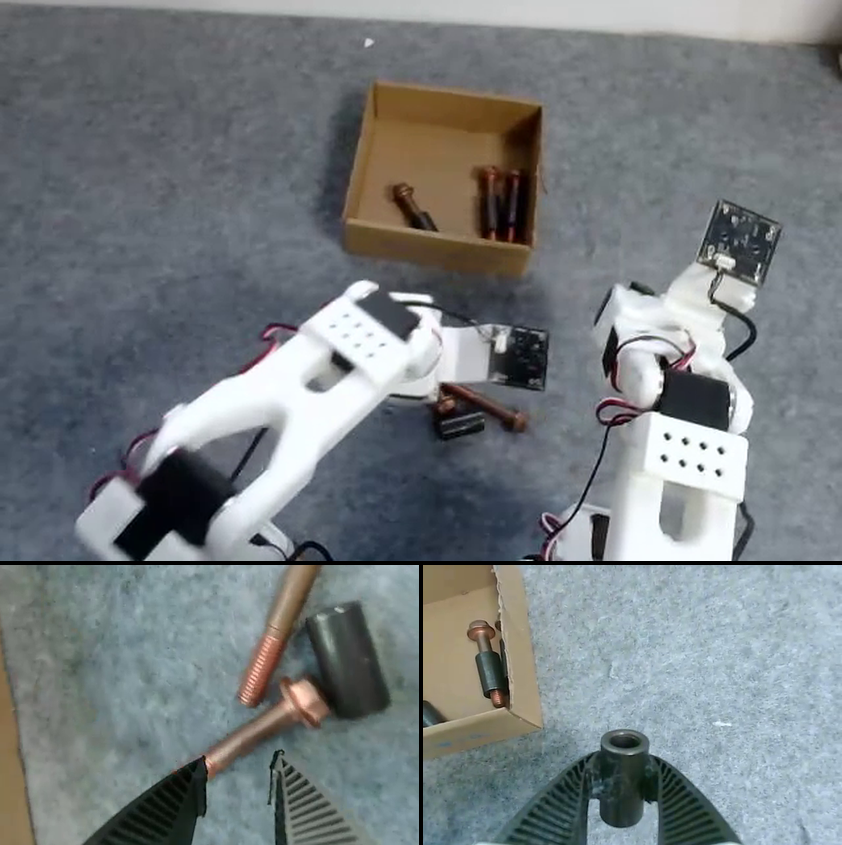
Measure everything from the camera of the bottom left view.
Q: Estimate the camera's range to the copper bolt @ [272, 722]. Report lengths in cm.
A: 12.7 cm
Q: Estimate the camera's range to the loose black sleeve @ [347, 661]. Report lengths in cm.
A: 11.1 cm
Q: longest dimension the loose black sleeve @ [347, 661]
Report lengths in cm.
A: 3.5 cm
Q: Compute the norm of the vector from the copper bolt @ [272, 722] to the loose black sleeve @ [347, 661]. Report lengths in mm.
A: 33 mm
